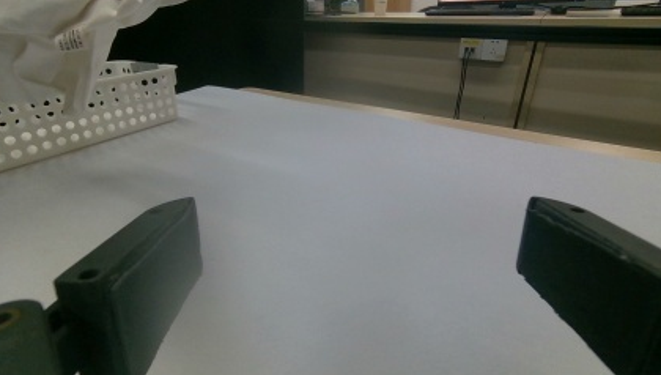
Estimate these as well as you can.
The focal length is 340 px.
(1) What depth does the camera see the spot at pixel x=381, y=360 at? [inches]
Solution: ~6.5 inches
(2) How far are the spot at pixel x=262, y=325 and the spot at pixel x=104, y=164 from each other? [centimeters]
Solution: ~29.7 centimeters
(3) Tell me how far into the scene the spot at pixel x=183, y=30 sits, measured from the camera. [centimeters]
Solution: ~94.6 centimeters
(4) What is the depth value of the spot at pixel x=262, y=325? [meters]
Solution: ~0.185 meters
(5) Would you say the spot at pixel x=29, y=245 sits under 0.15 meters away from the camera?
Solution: no
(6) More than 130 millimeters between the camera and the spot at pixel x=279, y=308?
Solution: yes
